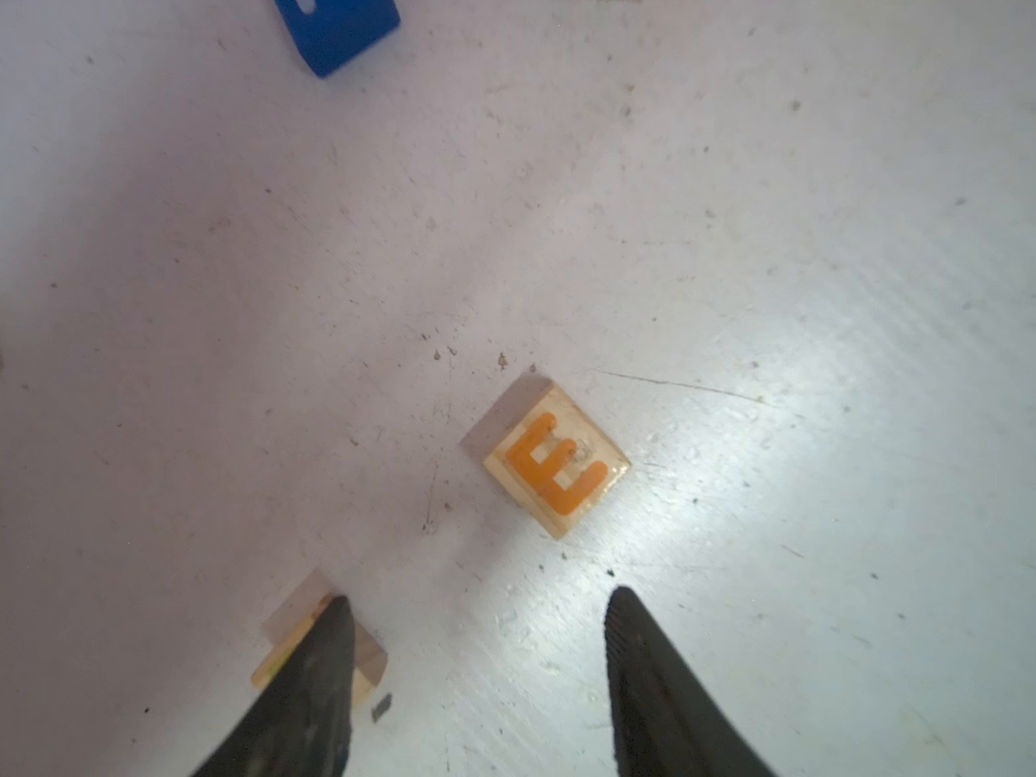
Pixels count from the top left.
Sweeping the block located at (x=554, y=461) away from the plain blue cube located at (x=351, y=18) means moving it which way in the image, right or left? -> right
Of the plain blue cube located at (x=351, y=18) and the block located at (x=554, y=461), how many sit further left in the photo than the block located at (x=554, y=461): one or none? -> one
